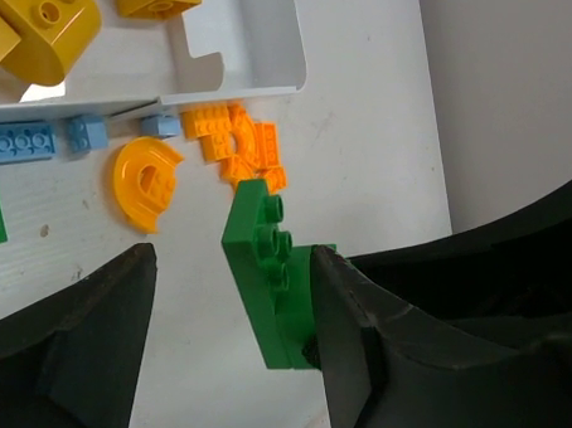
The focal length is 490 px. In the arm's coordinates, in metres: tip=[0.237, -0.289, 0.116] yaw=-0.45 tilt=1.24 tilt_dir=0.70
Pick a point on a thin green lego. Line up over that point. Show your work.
Thin green lego: at (271, 270)
Spot straight below the gripper: (239, 254)
Gap right in the image ≈ 0.010 m
Gap up in the image ≈ -0.005 m
Image right, in the arm's axes = (cos(yaw), sin(yaw)) = (cos(-0.45), sin(-0.45)) = (0.900, -0.435)
Image up, in the arm's axes = (-sin(yaw), cos(yaw)) = (0.435, 0.900)
Move = gap right * image right + gap up * image up = 0.010 * (0.900, -0.435) + (-0.005) * (0.435, 0.900) = (0.007, -0.009) m
New position = tip + move = (0.237, -0.289) + (0.007, -0.009) = (0.244, -0.298) m
Length of the move = sqrt(0.007^2 + (-0.009)^2) = 0.011 m
Lined up before the move (within 0.02 m)? 0.011 < 0.02, so yes
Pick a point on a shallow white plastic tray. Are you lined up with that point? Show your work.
Shallow white plastic tray: at (234, 48)
Spot straight below the gripper: (239, 254)
Gap right in the image ≈ 0.120 m
Gap up in the image ≈ 0.146 m
Image right, in the arm's axes = (cos(yaw), sin(yaw)) = (cos(-0.45), sin(-0.45)) = (0.900, -0.435)
Image up, in the arm's axes = (-sin(yaw), cos(yaw)) = (0.435, 0.900)
Move = gap right * image right + gap up * image up = 0.120 * (0.900, -0.435) + 0.146 * (0.435, 0.900) = (0.172, 0.079) m
New position = tip + move = (0.237, -0.289) + (0.172, 0.079) = (0.409, -0.210) m
Length of the move = sqrt(0.172^2 + 0.079^2) = 0.189 m
Lined up (within 0.02 m)? 0.189 >= 0.02, so no
